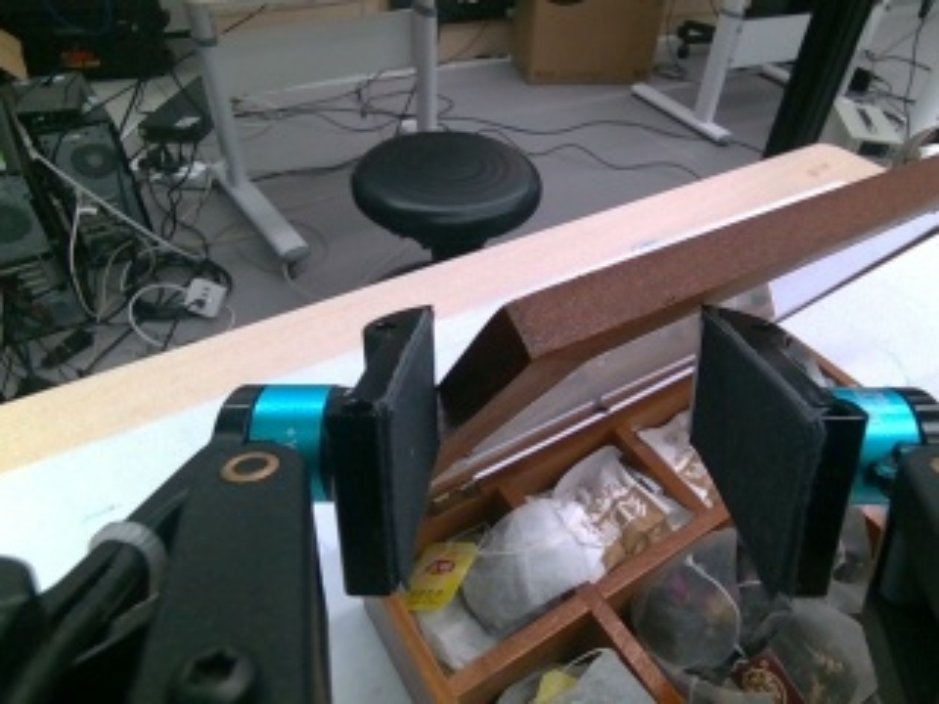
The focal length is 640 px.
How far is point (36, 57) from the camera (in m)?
2.218
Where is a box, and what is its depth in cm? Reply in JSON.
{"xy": [582, 39], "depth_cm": 253.1}
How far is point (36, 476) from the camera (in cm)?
31.3
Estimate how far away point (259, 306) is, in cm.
147.7
